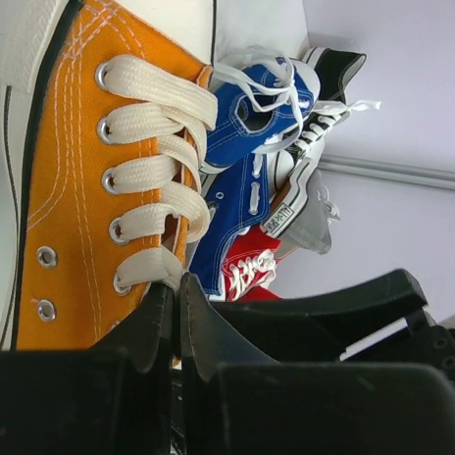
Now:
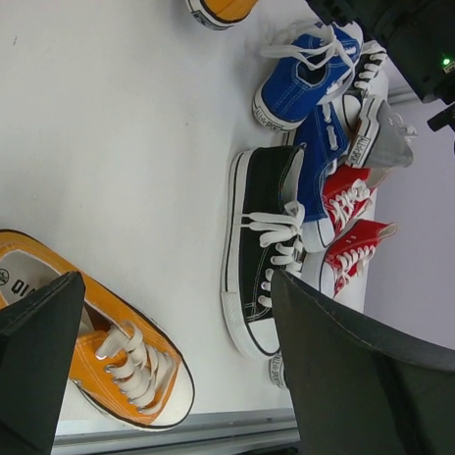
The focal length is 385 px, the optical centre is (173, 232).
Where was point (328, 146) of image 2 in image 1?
[247, 207]
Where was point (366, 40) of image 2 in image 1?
[321, 98]
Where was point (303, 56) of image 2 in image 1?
[251, 90]
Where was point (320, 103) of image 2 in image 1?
[253, 152]
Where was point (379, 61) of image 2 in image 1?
[326, 126]
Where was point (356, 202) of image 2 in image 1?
[258, 271]
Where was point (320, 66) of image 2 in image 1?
[266, 110]
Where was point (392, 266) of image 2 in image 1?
hidden
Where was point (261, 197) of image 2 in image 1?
hidden
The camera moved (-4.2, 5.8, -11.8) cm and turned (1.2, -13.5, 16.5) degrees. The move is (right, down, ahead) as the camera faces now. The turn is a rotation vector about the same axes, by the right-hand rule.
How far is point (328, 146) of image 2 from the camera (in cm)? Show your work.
In image 1: (247, 207)
Lens distortion: small
Corrected for the turn = (247, 207) rotated by (-1.2, 13.5, -16.5) degrees = (336, 178)
Parallax in y = 178 - 146 = 32 px
Pixels from centre = 178 - 232 = -54 px
Depth = (focal length * move down - pixels from centre * move ahead) / parallax = (385 * 5.8 - (-54) * (-11.8)) / 32 = (2233 - 637.2) / 32 = 1595.8 / 32 = 49.9 cm
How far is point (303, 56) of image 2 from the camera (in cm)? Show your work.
In image 1: (251, 90)
Lens distortion: small
Corrected for the turn = (251, 90) rotated by (-1.2, 13.5, -16.5) degrees = (303, 59)
Parallax in y = 59 - 56 = 3 px, too small to triangulate
Depth ~ 44.4 cm
